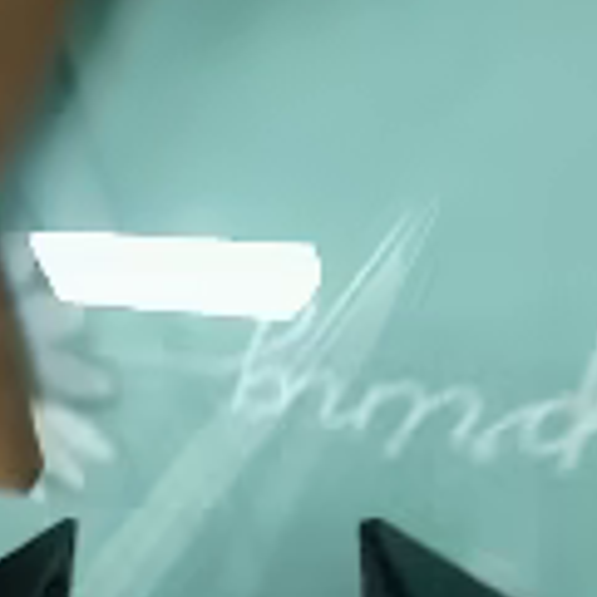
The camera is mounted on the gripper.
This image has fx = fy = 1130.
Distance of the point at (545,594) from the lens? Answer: around 0.264 m
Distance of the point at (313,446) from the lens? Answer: around 0.268 m
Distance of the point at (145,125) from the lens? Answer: around 0.232 m
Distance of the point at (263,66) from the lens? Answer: around 0.211 m
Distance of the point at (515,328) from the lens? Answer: around 0.220 m
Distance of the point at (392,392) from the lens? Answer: around 0.245 m
